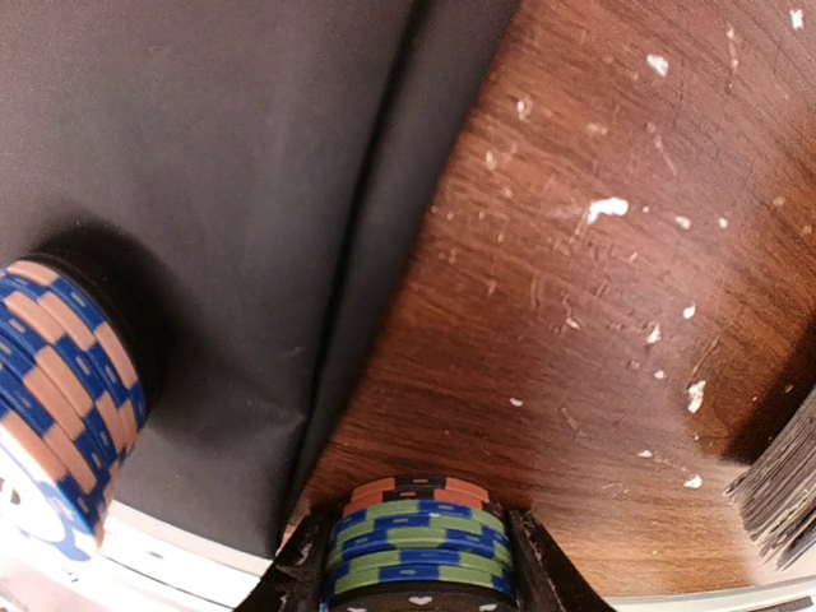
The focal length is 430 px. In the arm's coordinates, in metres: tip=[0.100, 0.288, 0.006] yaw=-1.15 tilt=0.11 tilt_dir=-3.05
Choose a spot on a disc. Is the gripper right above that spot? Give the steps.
Disc: pixel (400, 596)
Spot straight below the gripper: (420, 535)
Error right in the image: about -0.003 m
Error up in the image: about 0.020 m (as if seen from straight overhead; perspective puts the point's pixel below the landing spot)
Image right, in the arm's axes = (cos(yaw), sin(yaw)) = (cos(-1.15), sin(-1.15)) = (0.408, -0.913)
Image up, in the arm's axes = (-sin(yaw), cos(yaw)) = (0.913, 0.408)
Move = error right * image right + error up * image up = -0.003 * (0.408, -0.913) + 0.020 * (0.913, 0.408) = (0.017, 0.011) m
New position = tip + move = (0.100, 0.288) + (0.017, 0.011) = (0.117, 0.299) m
Length of the move = sqrt(0.017^2 + 0.011^2) = 0.02025 m
Lined up (within 0.02 m)? 0.02025 >= 0.02, so no
